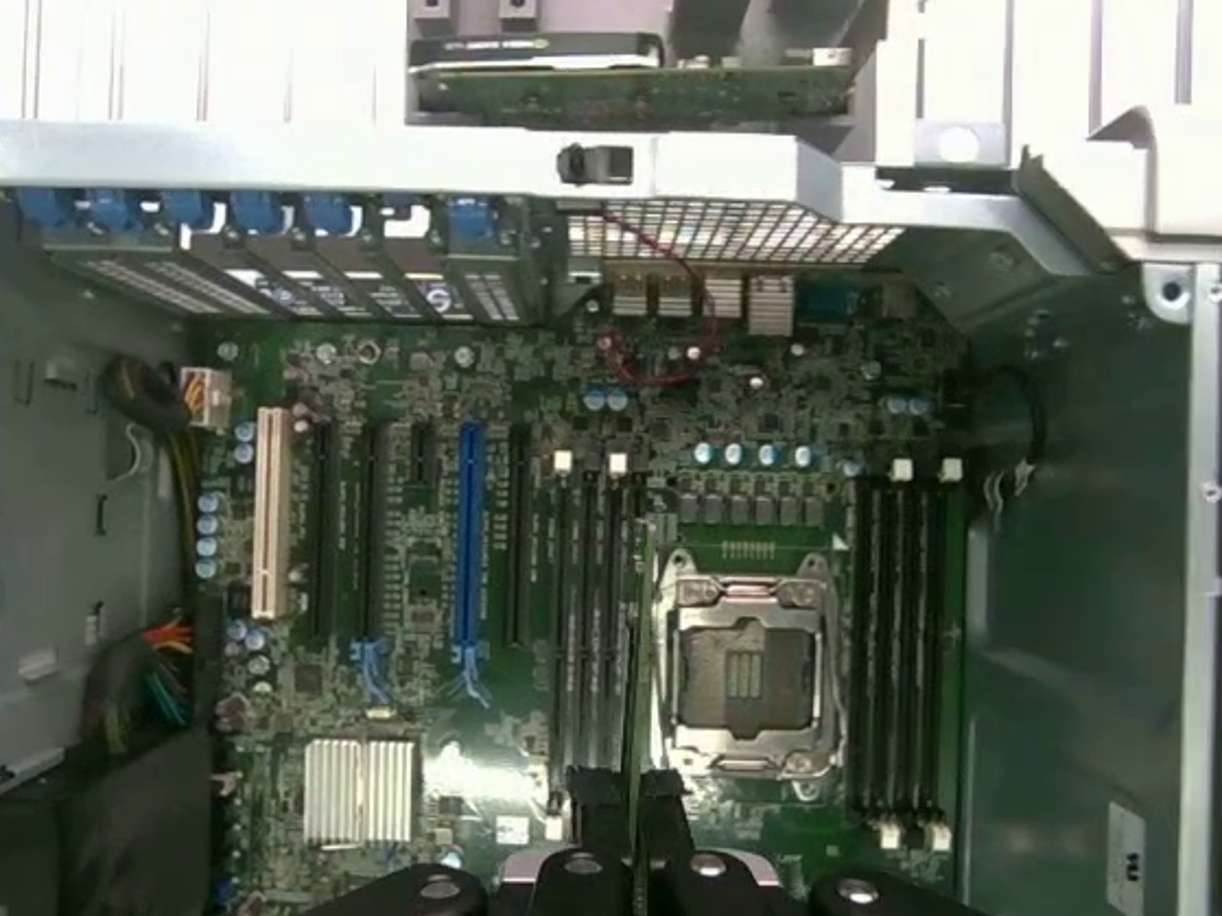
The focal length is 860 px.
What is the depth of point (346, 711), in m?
0.36
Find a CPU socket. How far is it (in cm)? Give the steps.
Location: (744, 687)
Opposite edges: (747, 576), (747, 777)
Size in pixels = 777 - 576 = 201 px
Actual size ≈ 8.3 cm
Distance from the camera = focal length * actual size / size in pixels = 860 * 8.3 / 201 = 35.5 cm
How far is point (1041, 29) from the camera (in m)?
0.38
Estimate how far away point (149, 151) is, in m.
0.21
